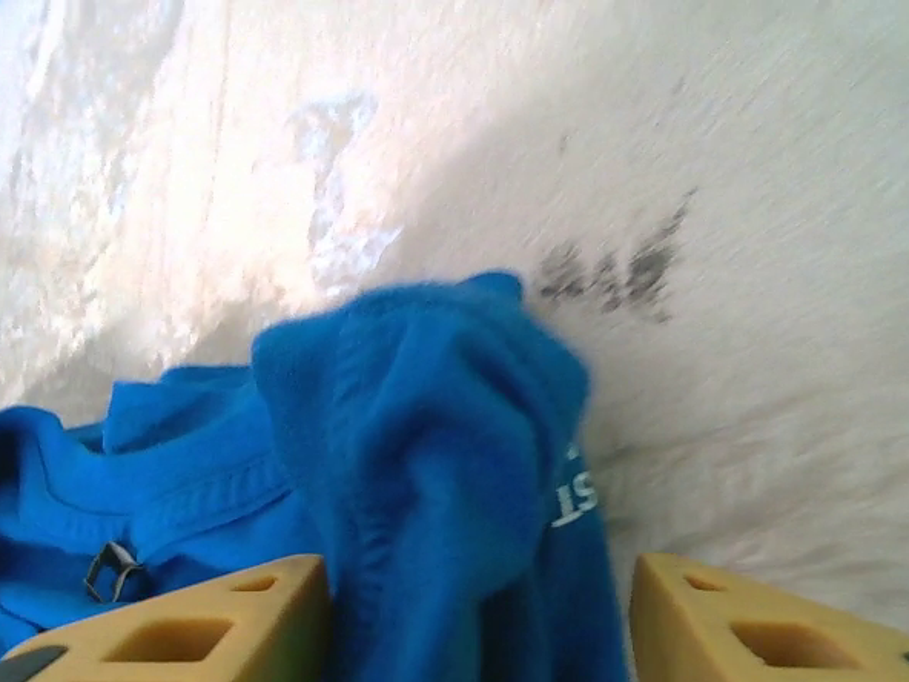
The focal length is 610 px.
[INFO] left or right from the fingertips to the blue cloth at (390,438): Left
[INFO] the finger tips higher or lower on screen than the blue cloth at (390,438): Lower
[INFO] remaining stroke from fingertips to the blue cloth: 0.6cm
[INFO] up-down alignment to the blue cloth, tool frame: Up: 2.3cm
